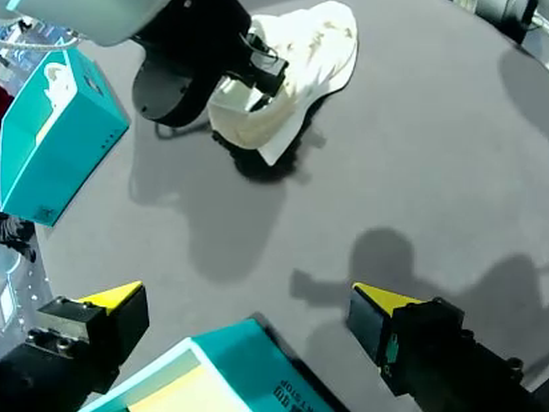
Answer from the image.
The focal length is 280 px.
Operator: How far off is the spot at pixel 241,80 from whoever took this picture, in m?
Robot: Around 0.217 m.
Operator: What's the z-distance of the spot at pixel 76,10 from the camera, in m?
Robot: Its depth is about 0.087 m.
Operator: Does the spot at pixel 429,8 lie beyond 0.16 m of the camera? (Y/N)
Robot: Y
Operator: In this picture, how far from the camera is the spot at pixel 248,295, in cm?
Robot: About 33.6 cm from the camera.
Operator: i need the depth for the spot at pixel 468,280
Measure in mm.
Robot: About 264 mm from the camera.
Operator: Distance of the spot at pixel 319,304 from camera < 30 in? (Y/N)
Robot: Y
